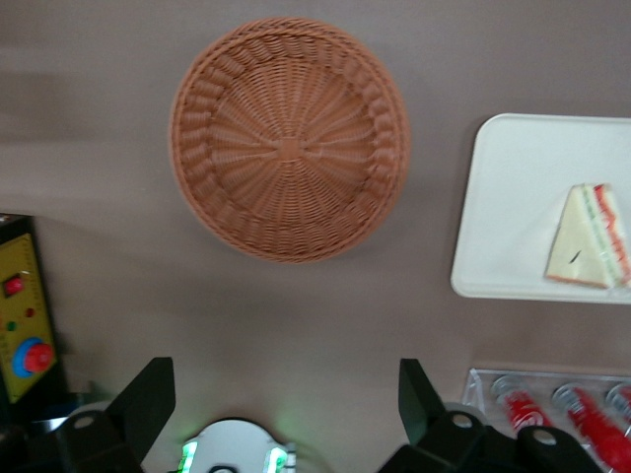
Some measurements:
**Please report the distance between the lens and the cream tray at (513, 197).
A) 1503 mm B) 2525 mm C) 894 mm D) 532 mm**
D) 532 mm

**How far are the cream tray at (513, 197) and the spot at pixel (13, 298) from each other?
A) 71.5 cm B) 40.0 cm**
A) 71.5 cm

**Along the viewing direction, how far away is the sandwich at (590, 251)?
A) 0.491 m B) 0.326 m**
A) 0.491 m

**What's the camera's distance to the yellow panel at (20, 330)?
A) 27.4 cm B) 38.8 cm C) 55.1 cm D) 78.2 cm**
C) 55.1 cm

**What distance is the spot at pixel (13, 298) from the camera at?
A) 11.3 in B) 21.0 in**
B) 21.0 in

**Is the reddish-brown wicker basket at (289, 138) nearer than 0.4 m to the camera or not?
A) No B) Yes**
A) No

